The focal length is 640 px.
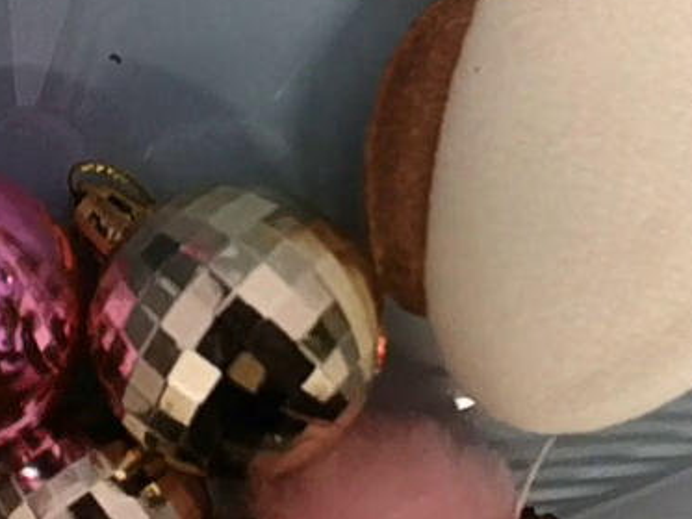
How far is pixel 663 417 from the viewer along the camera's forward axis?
0.430 ft

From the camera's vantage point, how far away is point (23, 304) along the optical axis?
68 mm

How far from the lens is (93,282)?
0.259 ft

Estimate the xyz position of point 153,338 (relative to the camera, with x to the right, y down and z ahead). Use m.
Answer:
(-0.022, 0.009, 0.069)

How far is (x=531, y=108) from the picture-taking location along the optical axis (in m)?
0.08

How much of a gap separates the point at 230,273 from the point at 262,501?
0.04 meters

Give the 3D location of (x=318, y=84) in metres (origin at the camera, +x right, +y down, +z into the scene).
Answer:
(-0.004, -0.025, 0.088)

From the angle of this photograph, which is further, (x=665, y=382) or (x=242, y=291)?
(x=665, y=382)

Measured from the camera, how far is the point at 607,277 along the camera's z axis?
8.6cm

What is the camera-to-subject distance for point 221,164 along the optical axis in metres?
0.09

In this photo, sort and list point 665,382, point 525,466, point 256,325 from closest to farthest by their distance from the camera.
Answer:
1. point 256,325
2. point 665,382
3. point 525,466

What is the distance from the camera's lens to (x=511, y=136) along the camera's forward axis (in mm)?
78

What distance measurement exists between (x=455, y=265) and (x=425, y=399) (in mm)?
34

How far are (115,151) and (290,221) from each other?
0.03 meters

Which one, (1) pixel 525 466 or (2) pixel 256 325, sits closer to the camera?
(2) pixel 256 325

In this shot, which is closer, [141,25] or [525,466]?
[141,25]

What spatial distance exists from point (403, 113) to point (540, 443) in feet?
0.26

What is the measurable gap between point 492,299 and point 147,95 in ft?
0.18

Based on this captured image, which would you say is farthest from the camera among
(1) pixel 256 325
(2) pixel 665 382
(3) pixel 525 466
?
(3) pixel 525 466

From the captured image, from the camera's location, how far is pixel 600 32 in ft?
0.25

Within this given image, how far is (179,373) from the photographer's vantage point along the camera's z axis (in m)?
0.07

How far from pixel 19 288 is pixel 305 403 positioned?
36 millimetres

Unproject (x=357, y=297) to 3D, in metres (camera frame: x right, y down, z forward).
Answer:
(0.001, 0.005, 0.078)
